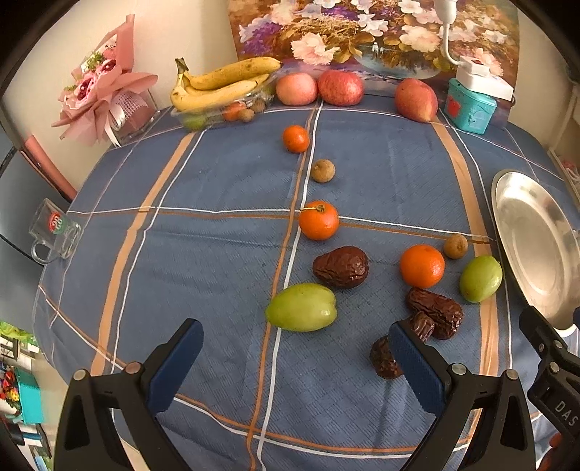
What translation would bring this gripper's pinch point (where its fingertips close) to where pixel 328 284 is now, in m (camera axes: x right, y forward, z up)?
(0.030, 0.058, 0.009)

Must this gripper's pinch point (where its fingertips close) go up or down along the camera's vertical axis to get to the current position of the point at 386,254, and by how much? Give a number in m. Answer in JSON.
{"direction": "up", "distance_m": 0.035}

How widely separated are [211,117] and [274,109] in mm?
112

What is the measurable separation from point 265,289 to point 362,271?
0.279 feet

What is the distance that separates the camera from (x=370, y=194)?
0.223 meters

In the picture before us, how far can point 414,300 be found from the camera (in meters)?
0.157

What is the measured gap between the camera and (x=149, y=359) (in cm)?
6.6

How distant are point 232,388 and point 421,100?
1.418 feet

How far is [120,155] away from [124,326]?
1.470ft

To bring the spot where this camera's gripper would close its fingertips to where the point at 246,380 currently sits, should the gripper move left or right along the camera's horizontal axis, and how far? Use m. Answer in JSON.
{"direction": "left", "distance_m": 0.039}

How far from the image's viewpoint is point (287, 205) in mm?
231

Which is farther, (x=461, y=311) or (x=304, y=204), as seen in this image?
(x=304, y=204)

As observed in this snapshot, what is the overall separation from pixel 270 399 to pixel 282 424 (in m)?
0.024

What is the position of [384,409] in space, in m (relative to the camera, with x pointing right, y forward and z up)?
(0.072, 0.134, -0.122)

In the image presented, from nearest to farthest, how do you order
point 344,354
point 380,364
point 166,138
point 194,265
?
point 380,364, point 344,354, point 194,265, point 166,138

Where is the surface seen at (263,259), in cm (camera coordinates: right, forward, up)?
(-2.8, 20.7, -0.4)

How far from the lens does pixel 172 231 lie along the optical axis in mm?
241

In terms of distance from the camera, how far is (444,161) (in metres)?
0.226

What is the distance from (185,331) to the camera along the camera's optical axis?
0.087 metres

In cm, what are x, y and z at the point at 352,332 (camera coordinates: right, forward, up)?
(4.8, 16.8, -6.2)

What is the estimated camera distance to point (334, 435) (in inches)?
5.15

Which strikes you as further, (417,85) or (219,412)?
(417,85)

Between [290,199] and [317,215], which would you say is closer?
[317,215]

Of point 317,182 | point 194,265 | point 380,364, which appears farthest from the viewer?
point 317,182

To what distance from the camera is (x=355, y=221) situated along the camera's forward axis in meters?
0.212

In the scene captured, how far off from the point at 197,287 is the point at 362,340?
0.160m

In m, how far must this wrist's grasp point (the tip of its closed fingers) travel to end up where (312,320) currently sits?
0.029
